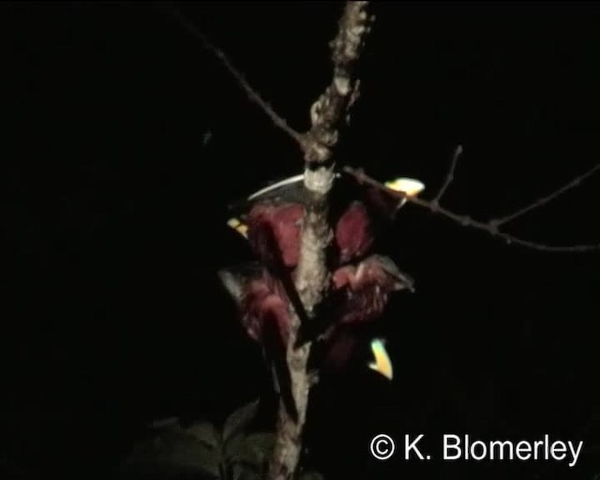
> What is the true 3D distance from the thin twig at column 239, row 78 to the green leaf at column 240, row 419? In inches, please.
9.2 in
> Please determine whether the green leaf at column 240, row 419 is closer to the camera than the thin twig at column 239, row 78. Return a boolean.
false
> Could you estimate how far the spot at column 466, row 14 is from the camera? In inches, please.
26.0 in
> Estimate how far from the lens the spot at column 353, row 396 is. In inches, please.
29.8 in
